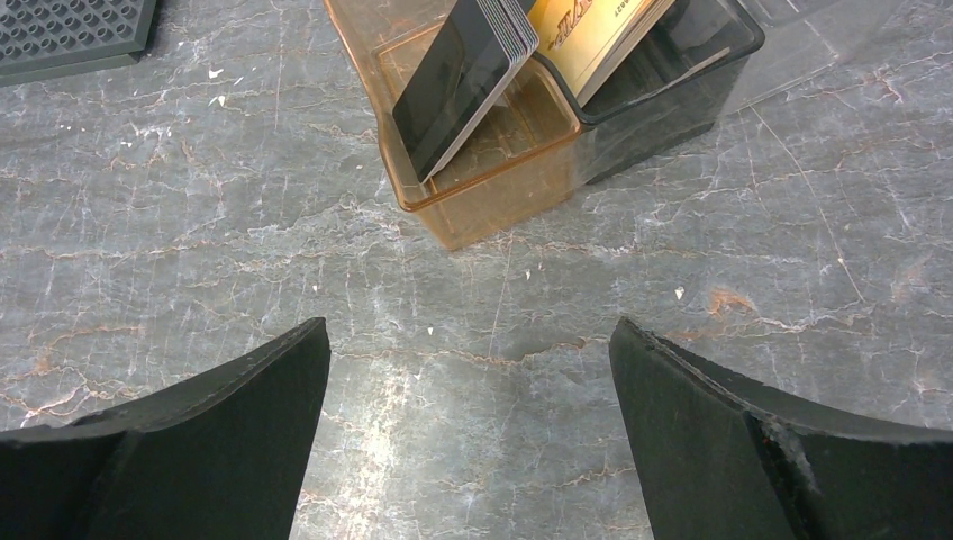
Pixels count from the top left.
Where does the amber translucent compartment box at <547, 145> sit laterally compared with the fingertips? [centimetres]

3.1 cm right

